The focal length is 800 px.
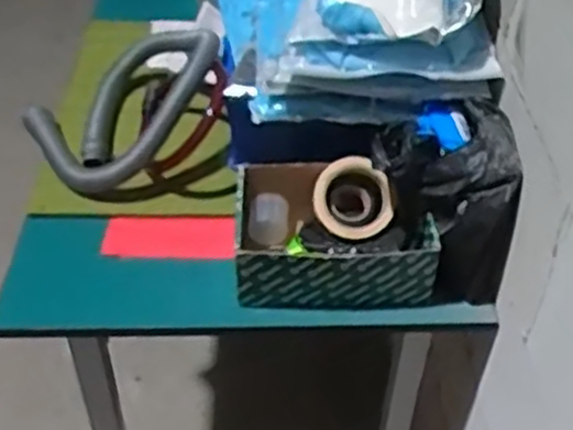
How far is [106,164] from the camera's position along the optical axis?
115.3 centimetres

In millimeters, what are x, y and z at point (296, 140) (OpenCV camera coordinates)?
(14, -104, 1115)

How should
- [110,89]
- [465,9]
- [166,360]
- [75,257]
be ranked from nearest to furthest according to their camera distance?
[465,9]
[75,257]
[110,89]
[166,360]

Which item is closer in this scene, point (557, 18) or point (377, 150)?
point (557, 18)

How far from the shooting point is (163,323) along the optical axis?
1023 mm

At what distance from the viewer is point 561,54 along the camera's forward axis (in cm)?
81.4

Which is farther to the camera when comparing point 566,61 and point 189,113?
point 189,113

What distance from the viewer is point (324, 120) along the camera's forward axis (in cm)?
107.1

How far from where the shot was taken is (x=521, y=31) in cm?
91.8

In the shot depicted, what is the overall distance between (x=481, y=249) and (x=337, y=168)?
0.222 meters

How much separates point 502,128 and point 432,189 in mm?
113

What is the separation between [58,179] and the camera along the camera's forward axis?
3.896ft

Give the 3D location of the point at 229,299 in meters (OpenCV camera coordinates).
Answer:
(-0.071, 0.107, 1.021)

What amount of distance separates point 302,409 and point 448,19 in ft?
3.822

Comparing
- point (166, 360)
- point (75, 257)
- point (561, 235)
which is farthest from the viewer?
point (166, 360)

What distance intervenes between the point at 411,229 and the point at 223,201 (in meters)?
0.300

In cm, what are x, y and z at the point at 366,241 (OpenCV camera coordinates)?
(10.5, 3.5, 104.2)

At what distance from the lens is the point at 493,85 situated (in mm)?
1021

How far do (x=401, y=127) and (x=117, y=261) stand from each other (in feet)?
1.357

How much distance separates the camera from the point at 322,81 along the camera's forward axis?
1029 mm

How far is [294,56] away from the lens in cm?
104.7

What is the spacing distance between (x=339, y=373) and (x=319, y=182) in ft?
2.925

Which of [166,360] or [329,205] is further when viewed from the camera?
[166,360]
